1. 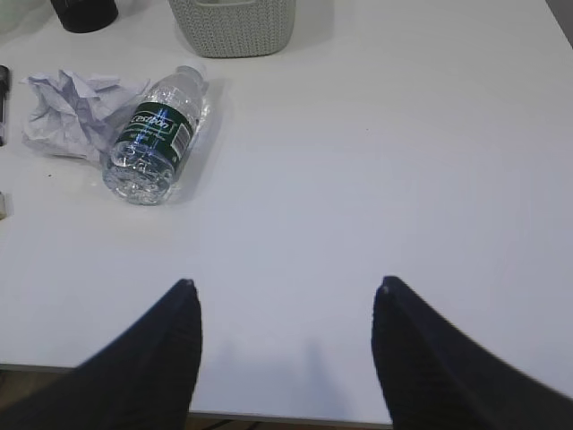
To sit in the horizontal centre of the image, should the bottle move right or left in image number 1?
right
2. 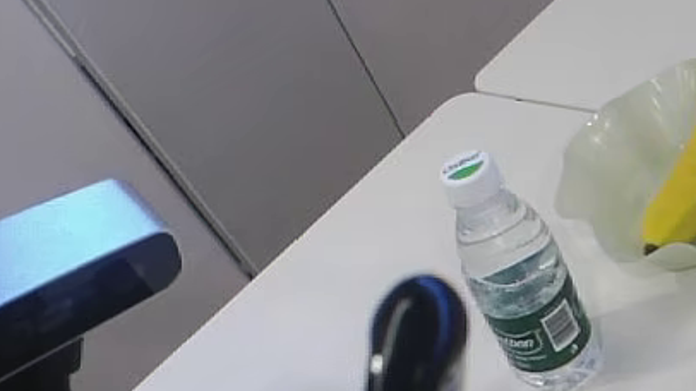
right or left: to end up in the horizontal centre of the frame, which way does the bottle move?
left
